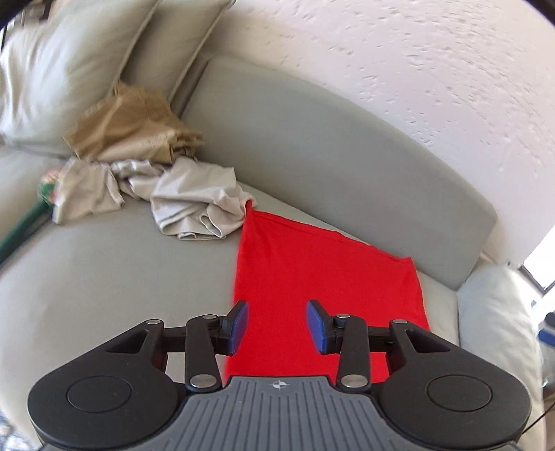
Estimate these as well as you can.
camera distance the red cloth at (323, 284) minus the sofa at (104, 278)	5.6 in
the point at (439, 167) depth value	20.2 in
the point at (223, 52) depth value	22.2 in
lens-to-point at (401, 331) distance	3.3 in
